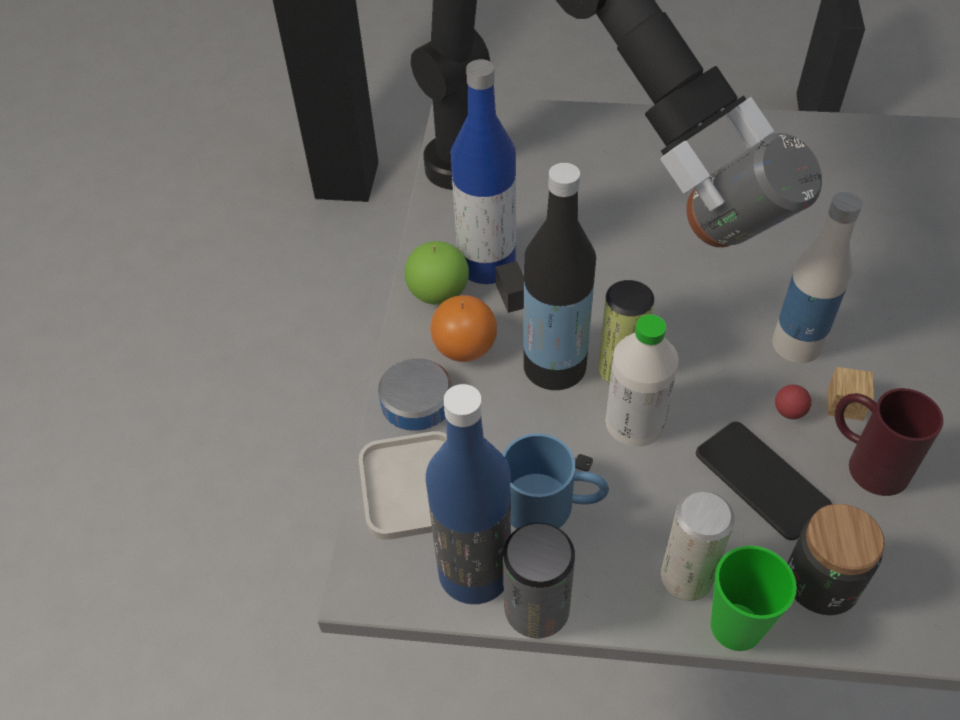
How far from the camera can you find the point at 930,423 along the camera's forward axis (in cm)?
102.4

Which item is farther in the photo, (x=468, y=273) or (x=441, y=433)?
(x=468, y=273)

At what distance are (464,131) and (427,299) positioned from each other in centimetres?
21.6

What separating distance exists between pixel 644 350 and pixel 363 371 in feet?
4.108

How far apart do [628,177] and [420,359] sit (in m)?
0.448

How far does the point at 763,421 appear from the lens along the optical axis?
113.3cm

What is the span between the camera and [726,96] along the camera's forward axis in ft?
3.225

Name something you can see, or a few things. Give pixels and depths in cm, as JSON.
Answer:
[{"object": "bottle", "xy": [484, 181], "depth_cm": 114.1}, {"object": "mug", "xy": [544, 475], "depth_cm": 109.1}]

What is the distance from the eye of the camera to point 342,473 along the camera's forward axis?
79.78 inches

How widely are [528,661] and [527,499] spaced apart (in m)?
0.871

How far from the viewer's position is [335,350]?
2229 mm

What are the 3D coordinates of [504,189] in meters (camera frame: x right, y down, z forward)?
(0.029, -0.200, 1.162)

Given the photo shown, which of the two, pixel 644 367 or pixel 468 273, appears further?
pixel 468 273

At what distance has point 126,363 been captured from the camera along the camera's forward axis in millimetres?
2223

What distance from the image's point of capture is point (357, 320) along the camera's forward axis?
2.282m

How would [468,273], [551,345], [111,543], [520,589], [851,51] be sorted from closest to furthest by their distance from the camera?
1. [520,589]
2. [551,345]
3. [468,273]
4. [111,543]
5. [851,51]

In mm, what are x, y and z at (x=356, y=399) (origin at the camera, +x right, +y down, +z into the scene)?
(-267, 85, 2142)

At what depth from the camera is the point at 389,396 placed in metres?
1.126
